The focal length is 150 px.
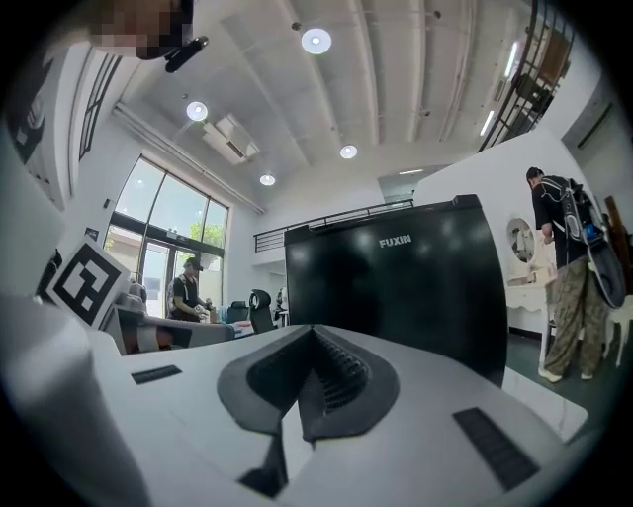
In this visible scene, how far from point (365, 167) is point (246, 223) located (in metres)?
4.75

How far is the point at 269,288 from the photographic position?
5.58 meters

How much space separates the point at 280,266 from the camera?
216.38 inches

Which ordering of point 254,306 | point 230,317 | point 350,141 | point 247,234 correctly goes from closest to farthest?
point 254,306
point 230,317
point 350,141
point 247,234

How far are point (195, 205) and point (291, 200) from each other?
3268 mm

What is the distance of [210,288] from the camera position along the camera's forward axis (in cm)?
392.9

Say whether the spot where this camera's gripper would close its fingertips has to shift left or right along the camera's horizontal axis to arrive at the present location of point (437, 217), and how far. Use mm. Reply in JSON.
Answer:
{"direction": "right", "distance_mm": 217}

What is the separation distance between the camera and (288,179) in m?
5.49

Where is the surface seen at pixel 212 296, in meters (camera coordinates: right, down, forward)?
(-3.126, 1.340, 3.919)

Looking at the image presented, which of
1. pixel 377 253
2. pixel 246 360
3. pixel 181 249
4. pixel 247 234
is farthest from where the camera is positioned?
pixel 247 234

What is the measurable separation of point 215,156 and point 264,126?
1753 millimetres

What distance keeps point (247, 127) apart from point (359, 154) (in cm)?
376.7

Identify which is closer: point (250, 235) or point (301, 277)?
point (301, 277)

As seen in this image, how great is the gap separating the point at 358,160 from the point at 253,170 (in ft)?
12.45

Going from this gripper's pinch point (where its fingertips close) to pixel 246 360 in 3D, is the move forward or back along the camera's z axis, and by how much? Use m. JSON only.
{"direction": "back", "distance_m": 0.047}

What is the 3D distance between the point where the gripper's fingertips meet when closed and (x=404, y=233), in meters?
0.21

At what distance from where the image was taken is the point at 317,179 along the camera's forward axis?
16.802ft

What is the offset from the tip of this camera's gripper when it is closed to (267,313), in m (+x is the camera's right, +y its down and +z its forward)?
(-0.382, 0.445, 1.034)

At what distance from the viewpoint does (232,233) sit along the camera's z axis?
4.73 meters

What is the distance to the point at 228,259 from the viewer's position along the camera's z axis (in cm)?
443.2

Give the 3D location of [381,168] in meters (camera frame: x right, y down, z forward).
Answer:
(2.238, -2.831, 4.435)

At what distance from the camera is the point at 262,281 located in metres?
5.47

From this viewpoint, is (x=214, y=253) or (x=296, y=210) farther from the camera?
(x=296, y=210)

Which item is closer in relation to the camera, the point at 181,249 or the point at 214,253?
the point at 181,249

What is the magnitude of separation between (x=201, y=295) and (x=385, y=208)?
6.15 metres

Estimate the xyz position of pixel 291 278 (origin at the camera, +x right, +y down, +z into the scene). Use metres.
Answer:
(-0.044, 0.049, 0.271)

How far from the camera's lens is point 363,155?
464.5cm
